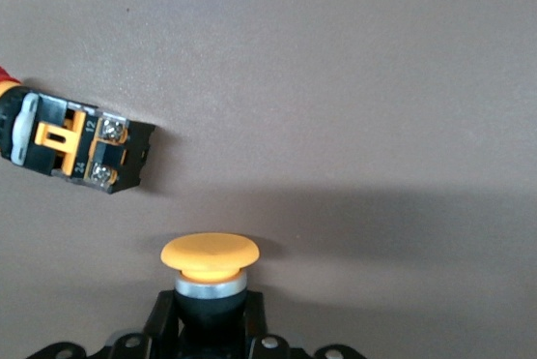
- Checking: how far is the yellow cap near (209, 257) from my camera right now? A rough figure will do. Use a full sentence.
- The yellow cap near (209, 257) sits 6 in from the camera.
